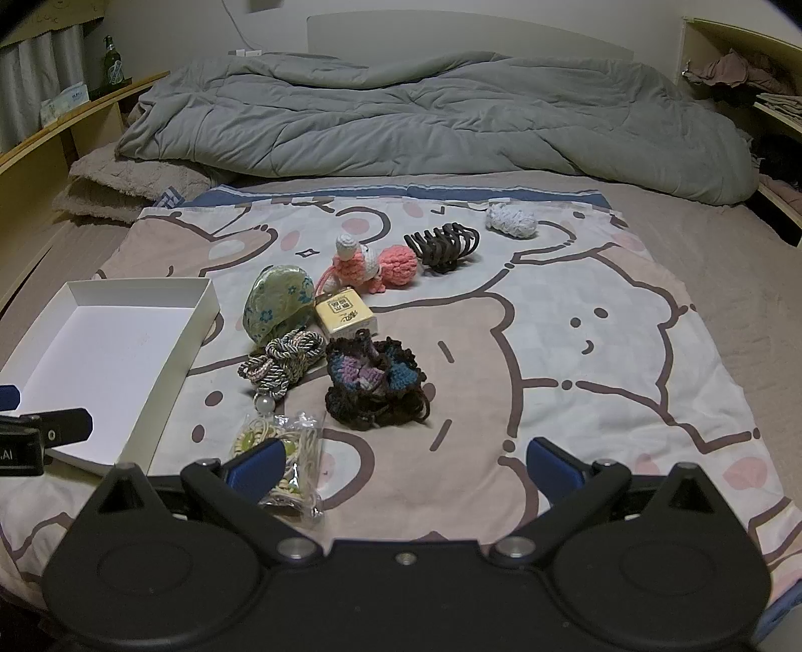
Is the shallow white box nearer the camera than the plastic bag, or is it the reverse?
(a) the plastic bag
(b) the shallow white box
Answer: a
I'm about to grab the dark crocheted scrunchie. How wide is it?
(a) 3.1 inches
(b) 5.6 inches
Answer: a
Camera distance of the dark crocheted scrunchie?
(a) 20.6 inches
(b) 12.5 inches
Answer: b
